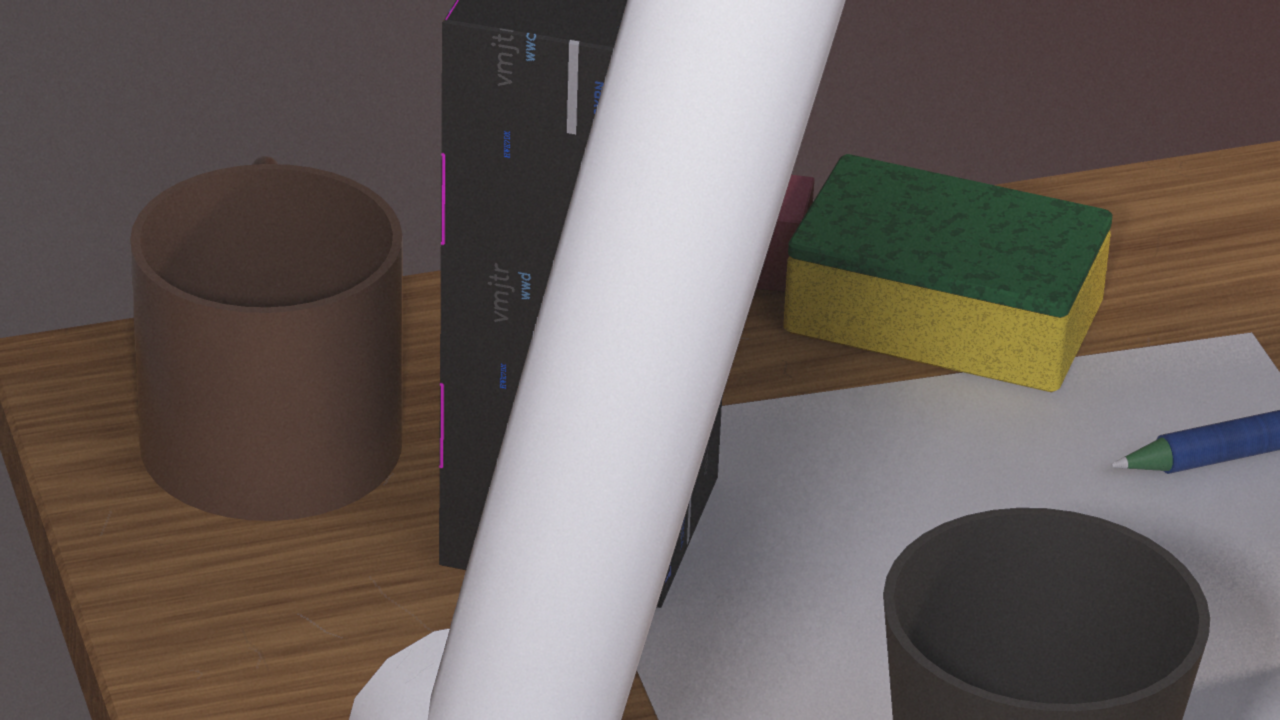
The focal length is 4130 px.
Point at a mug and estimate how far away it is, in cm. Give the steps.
Location: (268, 372)
Opposite edges: (265, 156), (268, 520)
Apparent size = sqrt((268 - 265)^2 + (520 - 156)^2) = 364 px
Actual size: about 11.9 cm
Distance = focal length * actual size / apparent size = 4130 * 11.9 / 364 = 135.0 cm
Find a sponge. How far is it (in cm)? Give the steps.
Location: (947, 272)
Opposite edges: (792, 237), (1099, 305)
Apparent size = sqrt((1099 - 792)^2 + (305 - 237)^2) = 314 px
Actual size: about 10.9 cm
Distance = focal length * actual size / apparent size = 4130 * 10.9 / 314 = 143.4 cm
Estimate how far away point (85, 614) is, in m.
1.265
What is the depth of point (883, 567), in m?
1.296
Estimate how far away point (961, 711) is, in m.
1.091
